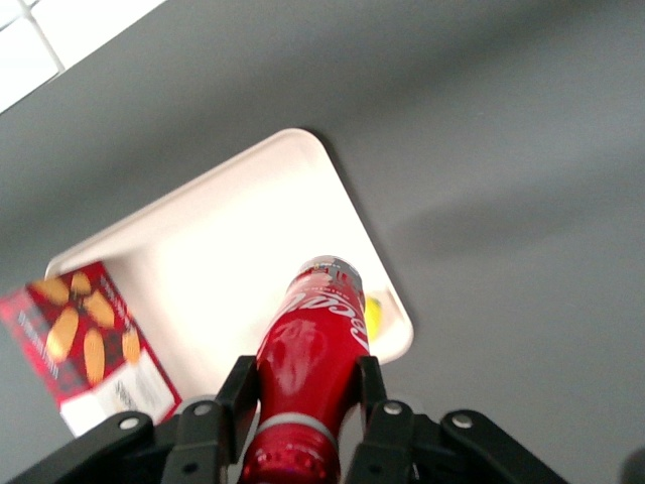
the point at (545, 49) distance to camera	0.35 m
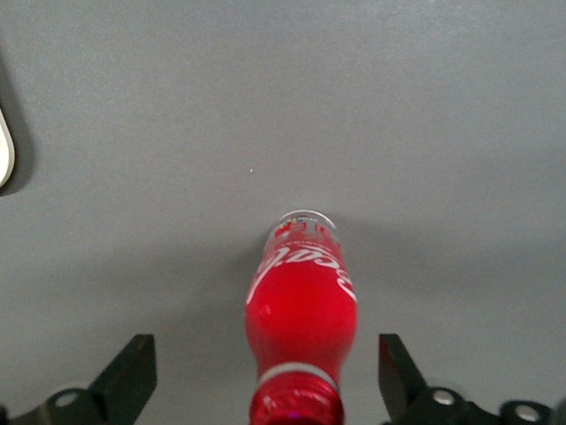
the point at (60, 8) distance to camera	0.25 m
